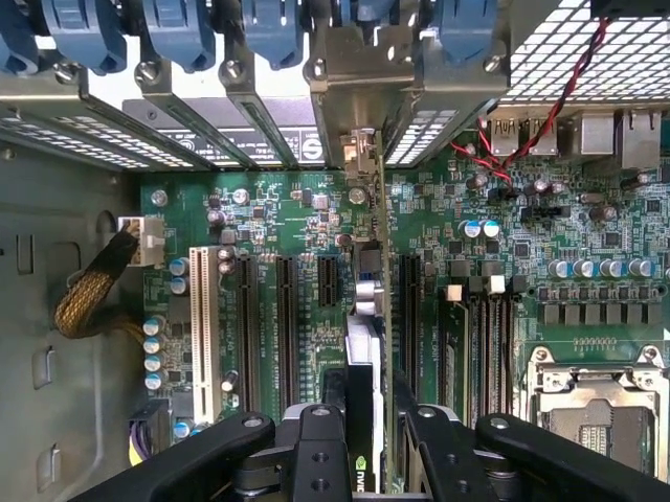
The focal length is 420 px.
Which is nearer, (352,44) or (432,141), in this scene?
(352,44)

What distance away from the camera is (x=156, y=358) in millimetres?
202

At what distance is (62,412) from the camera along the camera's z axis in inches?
6.35

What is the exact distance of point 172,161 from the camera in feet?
0.601

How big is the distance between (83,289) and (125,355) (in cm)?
7.4

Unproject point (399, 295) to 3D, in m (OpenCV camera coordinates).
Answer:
(0.032, 0.020, 0.207)

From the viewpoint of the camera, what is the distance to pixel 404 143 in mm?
150

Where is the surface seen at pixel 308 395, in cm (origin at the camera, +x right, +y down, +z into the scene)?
(-1.4, 7.2, 21.0)

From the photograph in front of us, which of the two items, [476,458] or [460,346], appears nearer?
[476,458]

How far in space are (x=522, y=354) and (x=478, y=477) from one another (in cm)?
14.6

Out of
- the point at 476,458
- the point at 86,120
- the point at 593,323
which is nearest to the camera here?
the point at 476,458

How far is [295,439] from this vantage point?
105 mm

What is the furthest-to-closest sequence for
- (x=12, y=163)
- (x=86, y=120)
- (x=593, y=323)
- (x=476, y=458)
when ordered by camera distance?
(x=593, y=323) > (x=12, y=163) > (x=86, y=120) > (x=476, y=458)

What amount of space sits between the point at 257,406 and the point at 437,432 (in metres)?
0.128

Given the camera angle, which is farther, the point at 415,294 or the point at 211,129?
the point at 415,294

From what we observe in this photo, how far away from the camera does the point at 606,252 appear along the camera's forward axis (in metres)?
0.207

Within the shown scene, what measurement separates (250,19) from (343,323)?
152 millimetres

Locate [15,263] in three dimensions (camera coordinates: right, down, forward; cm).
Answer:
(-10.8, 0.3, 13.8)

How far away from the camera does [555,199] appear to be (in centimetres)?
20.5

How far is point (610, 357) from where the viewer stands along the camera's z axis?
0.210 m

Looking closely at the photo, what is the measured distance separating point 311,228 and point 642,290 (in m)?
0.170

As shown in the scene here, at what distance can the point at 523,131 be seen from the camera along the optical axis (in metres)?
0.192

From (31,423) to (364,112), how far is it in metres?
0.156
